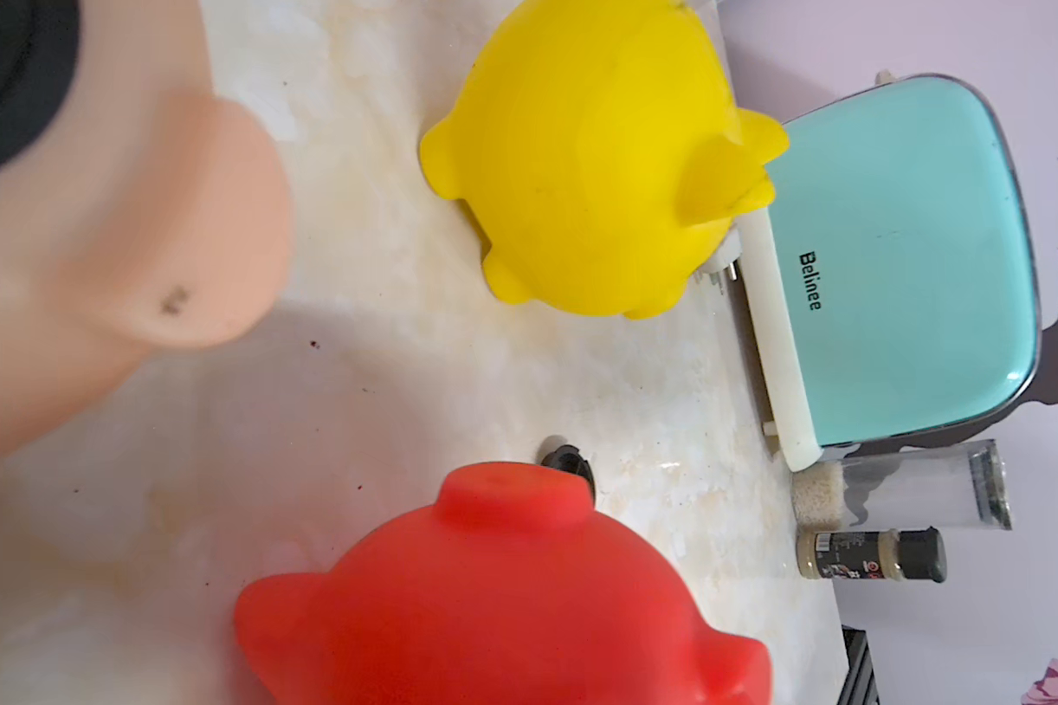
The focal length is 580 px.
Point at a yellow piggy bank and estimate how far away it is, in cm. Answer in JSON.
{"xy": [596, 145], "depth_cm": 18.9}
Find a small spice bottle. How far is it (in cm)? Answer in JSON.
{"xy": [896, 553], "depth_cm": 47.8}
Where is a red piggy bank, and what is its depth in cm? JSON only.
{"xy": [515, 701], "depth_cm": 9.6}
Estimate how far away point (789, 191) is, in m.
0.473
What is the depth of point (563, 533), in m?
0.123
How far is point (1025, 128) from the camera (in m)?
0.548
